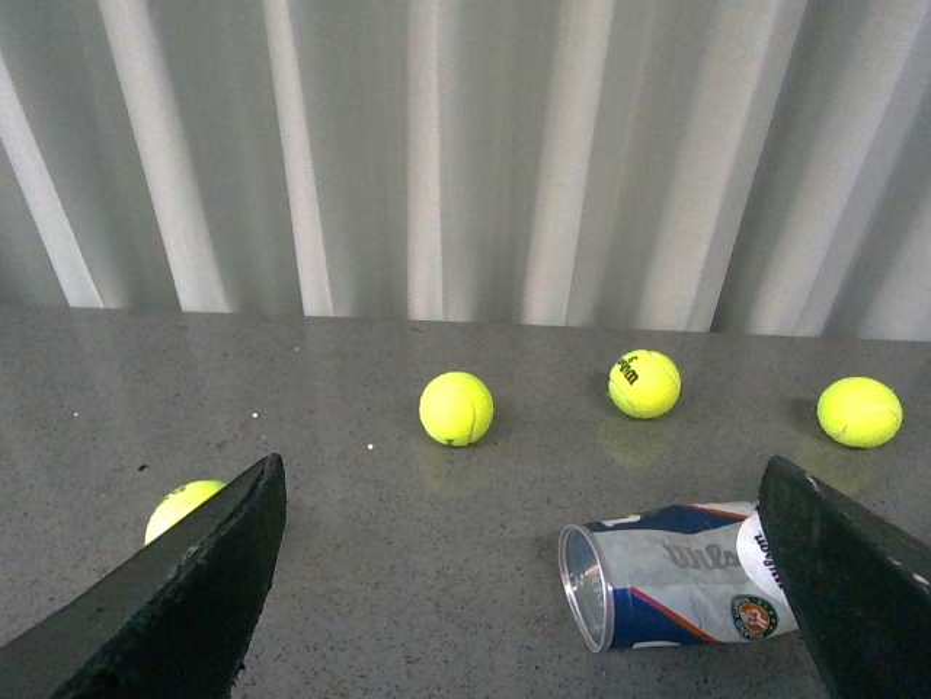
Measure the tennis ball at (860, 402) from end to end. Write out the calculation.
True span ≈ 6.7 cm
Endpoints: (860, 377), (860, 447)
Apparent span = 447 - 377 = 70 px
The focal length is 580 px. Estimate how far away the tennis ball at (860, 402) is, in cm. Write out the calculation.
Depth = focal length × true span / apparent span = 580 × 6.7 / 70 = 55.5 cm
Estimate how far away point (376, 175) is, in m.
0.67
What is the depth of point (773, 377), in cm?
67.1
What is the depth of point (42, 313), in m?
0.72
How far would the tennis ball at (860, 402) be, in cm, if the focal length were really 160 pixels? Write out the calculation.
Depth = focal length × true span / apparent span = 160 × 6.7 / 70 = 15.3 cm
